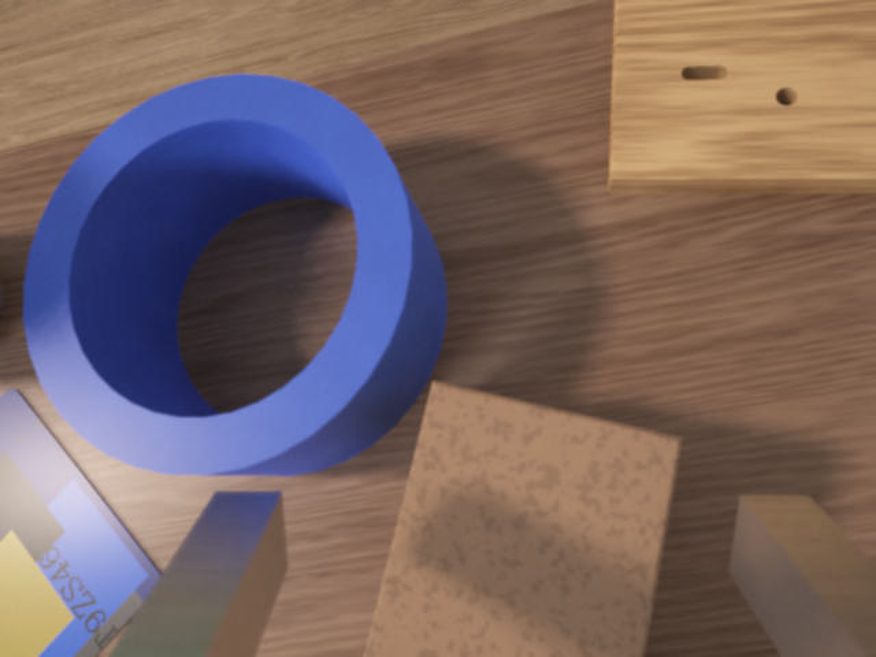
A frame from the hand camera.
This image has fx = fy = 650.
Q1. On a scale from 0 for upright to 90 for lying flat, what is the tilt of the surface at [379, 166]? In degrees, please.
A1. 90°.

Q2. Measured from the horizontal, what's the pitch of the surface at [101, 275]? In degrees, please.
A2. 90°.

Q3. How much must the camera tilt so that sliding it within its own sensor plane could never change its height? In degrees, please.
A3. 17°.

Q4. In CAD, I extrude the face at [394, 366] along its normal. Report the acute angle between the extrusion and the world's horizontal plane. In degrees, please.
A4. 0°.

